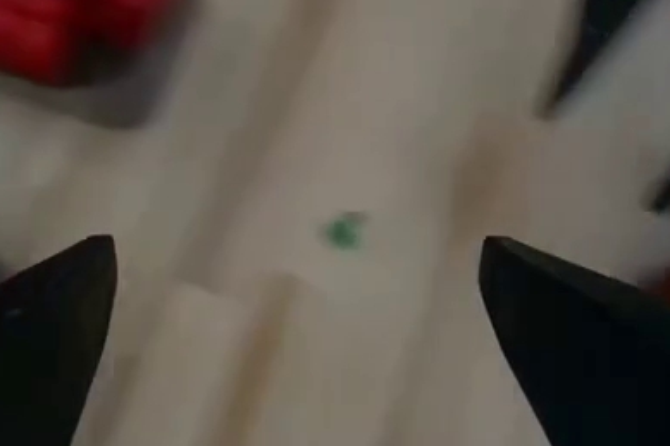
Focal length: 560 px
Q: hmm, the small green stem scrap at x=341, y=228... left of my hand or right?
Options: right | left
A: right
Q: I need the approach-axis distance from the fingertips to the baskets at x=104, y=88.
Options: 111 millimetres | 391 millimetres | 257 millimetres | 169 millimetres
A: 257 millimetres
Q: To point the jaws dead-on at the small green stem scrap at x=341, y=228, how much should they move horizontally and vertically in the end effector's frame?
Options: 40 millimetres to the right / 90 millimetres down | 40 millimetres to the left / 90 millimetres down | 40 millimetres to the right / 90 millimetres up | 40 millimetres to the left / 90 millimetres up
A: 40 millimetres to the right / 90 millimetres down
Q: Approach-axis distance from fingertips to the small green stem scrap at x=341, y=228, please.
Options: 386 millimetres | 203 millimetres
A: 203 millimetres
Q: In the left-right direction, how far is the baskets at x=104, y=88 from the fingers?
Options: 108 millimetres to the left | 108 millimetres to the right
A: 108 millimetres to the left
